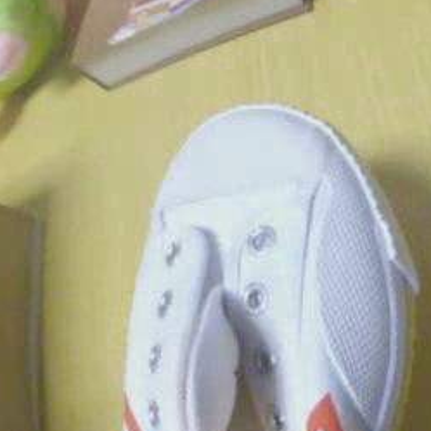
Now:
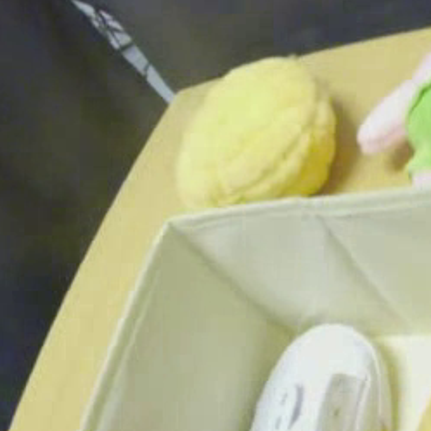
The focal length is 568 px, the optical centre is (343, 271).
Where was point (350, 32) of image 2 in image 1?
out of view
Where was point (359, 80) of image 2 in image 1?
out of view
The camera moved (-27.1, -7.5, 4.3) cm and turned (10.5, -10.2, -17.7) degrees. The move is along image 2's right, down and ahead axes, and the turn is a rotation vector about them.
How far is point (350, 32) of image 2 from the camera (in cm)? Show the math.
In image 1: out of view, so can't triangulate
Depth ≈ 75.9 cm
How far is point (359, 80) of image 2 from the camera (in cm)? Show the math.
In image 1: out of view, so can't triangulate
Depth ≈ 61.5 cm
